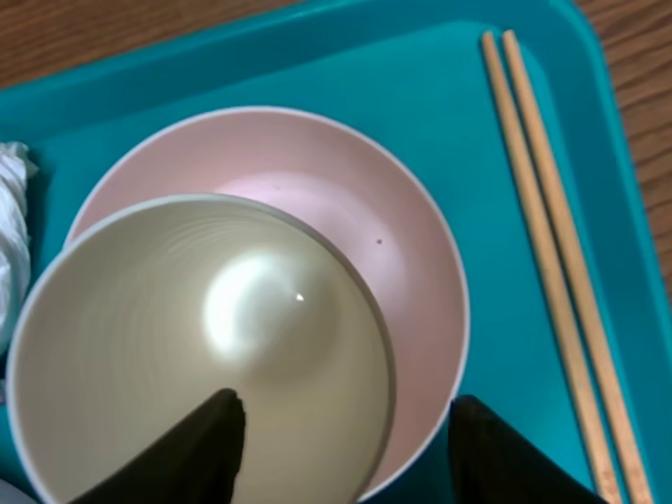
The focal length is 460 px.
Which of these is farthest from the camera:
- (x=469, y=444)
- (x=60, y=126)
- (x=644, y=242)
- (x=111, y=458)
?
(x=60, y=126)

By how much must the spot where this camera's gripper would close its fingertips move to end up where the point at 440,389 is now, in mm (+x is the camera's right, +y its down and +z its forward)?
(29, 6, 36)

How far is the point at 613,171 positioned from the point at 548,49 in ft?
0.16

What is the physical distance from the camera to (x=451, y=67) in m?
0.17

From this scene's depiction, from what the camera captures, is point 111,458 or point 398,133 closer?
point 111,458

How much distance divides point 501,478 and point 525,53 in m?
0.16

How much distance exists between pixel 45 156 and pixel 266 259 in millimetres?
104

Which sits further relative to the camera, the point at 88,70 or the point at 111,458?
the point at 88,70

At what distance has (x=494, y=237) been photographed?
172 mm

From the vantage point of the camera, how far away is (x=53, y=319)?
0.10 meters

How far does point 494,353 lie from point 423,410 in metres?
0.05

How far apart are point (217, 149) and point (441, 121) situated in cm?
8.5

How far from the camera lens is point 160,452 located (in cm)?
6.7

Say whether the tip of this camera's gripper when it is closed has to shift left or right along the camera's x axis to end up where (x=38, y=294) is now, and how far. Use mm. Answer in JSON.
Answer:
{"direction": "left", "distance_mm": 61}

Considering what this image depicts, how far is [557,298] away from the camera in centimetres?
16.6

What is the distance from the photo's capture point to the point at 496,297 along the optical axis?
0.17m

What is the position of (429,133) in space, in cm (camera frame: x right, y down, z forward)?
(3.6, -4.5, 17.3)

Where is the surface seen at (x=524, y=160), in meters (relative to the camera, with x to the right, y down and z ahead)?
(0.069, -0.034, 0.165)

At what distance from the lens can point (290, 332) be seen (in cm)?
16.2

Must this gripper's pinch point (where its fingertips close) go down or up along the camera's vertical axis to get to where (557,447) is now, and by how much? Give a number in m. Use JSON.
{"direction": "down", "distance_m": 0.042}

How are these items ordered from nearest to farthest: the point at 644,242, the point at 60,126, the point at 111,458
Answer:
the point at 111,458 → the point at 644,242 → the point at 60,126

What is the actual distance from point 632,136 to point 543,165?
4.2 centimetres

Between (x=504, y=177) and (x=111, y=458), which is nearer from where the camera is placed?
(x=111, y=458)

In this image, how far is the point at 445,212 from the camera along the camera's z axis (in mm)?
173

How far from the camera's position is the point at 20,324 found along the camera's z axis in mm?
91

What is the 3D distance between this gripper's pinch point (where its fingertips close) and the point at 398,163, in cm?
6.8

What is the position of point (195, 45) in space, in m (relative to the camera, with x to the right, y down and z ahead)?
(-0.051, -0.075, 0.165)
